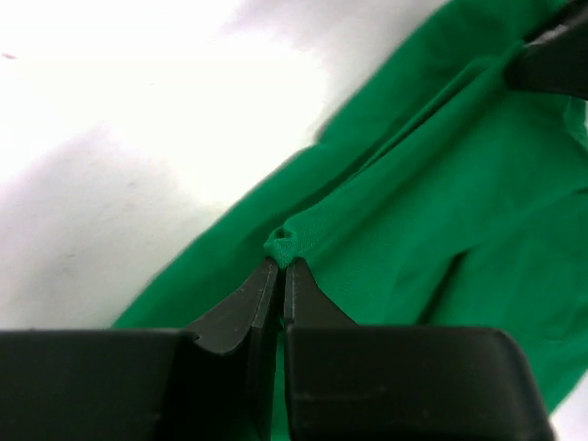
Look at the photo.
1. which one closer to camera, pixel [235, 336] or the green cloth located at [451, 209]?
Pixel [235, 336].
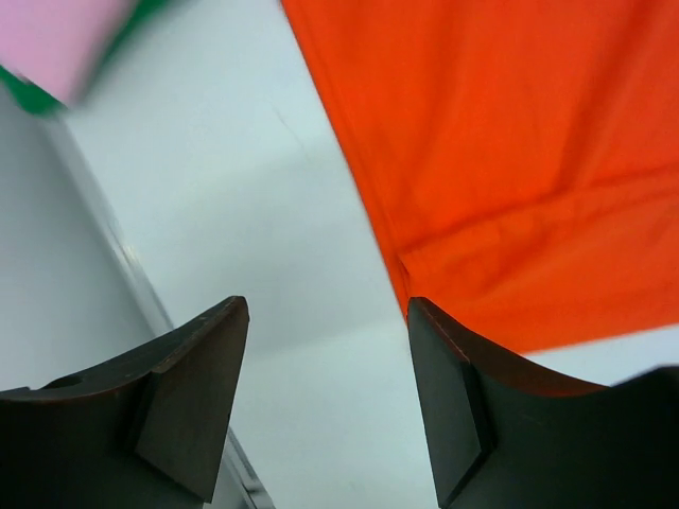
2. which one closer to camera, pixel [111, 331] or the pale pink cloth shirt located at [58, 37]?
The pale pink cloth shirt located at [58, 37].
